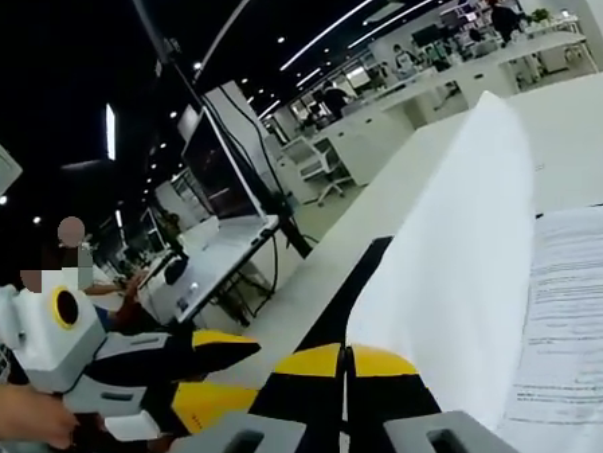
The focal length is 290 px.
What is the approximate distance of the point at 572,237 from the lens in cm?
19.8

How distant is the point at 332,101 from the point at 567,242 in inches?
189.40

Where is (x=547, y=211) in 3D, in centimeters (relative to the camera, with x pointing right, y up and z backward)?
(31.7, 1.9, -26.6)

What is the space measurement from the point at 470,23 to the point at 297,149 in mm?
3705

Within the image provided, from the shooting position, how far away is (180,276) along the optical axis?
68.3 centimetres

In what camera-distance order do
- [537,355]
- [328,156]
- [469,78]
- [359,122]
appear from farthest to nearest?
[328,156], [359,122], [469,78], [537,355]

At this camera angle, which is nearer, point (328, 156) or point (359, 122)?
point (359, 122)

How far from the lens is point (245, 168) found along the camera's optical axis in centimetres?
53.1

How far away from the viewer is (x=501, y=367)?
16.2 cm

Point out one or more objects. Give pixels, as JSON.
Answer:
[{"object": "page", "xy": [462, 245]}]

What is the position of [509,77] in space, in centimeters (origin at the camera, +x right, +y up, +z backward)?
(174.5, 131.2, -170.0)

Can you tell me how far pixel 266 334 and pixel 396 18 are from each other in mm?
6656

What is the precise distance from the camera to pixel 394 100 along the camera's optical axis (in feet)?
8.26

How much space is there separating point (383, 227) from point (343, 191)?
286.8cm

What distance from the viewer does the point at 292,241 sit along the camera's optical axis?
72.9 cm

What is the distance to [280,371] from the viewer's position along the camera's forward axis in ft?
0.28

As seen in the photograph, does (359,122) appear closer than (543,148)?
No

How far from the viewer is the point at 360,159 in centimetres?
275.3
